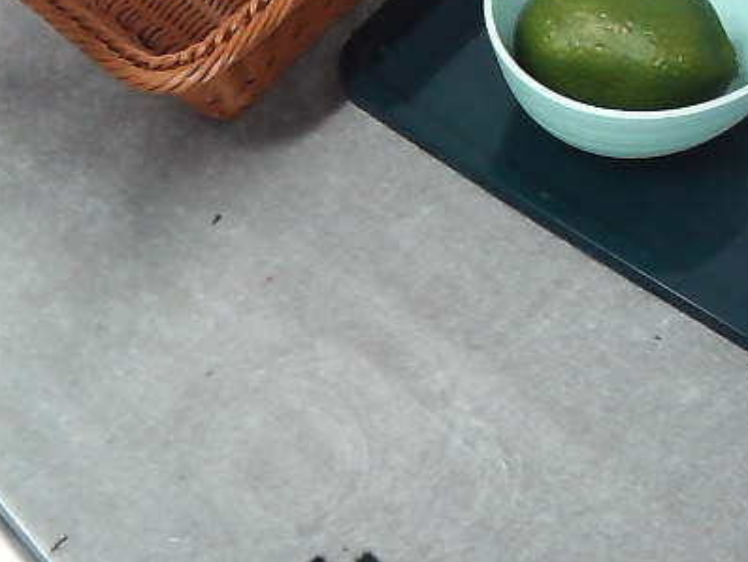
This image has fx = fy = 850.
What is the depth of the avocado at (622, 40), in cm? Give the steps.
Real span ≈ 7.9 cm
Endpoints: (515, 40), (730, 40)
Span in pixels = 730 − 515 = 215 px
Distance from the camera = focal length × real span ÷ span in pixels = 850 × 7.9 ÷ 215 = 31.2 cm
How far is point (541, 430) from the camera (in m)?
0.320
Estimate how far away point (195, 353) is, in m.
0.364
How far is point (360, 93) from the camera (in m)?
0.394
